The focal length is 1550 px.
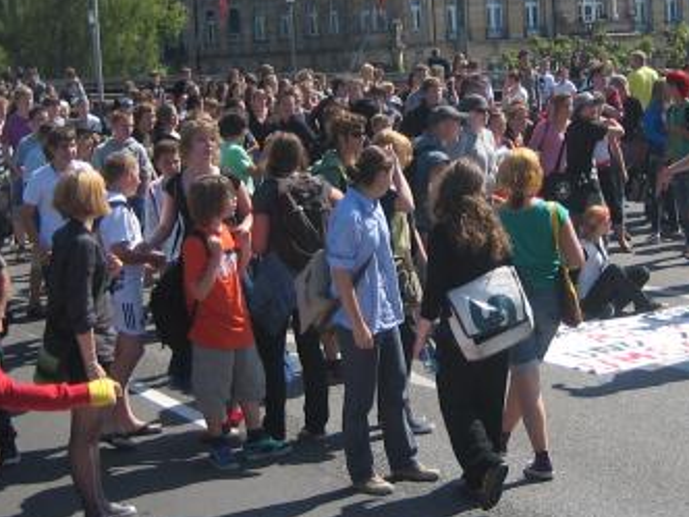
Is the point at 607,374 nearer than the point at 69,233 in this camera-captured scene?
No

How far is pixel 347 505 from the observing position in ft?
26.1

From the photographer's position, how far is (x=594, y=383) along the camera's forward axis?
1044cm

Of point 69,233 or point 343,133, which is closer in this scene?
point 69,233

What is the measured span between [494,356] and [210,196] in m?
1.89

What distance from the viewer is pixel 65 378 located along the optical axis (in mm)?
7696

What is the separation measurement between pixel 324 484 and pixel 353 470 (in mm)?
292

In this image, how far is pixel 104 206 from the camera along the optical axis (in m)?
7.87

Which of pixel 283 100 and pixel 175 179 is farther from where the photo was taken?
pixel 283 100

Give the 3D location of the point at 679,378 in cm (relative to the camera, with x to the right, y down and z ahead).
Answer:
(227, 82, 1038)

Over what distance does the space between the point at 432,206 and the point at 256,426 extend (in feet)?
6.52

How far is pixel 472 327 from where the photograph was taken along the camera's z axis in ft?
24.7

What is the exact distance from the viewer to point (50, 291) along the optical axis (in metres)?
7.70

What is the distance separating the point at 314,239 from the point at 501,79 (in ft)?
87.3

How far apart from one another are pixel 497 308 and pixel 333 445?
84.5 inches

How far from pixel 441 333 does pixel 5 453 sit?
3026 mm

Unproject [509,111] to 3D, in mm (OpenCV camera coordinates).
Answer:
(1653, -1476, 15445)

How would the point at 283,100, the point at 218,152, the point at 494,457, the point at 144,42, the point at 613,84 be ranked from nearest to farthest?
the point at 494,457
the point at 218,152
the point at 283,100
the point at 613,84
the point at 144,42

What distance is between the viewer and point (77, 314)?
7.65 metres

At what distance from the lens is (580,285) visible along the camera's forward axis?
11515mm

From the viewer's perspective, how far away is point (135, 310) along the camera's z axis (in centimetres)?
930

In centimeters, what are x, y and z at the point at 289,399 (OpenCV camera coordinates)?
(-37, 97, 1066)

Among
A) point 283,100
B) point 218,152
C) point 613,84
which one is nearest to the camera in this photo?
point 218,152
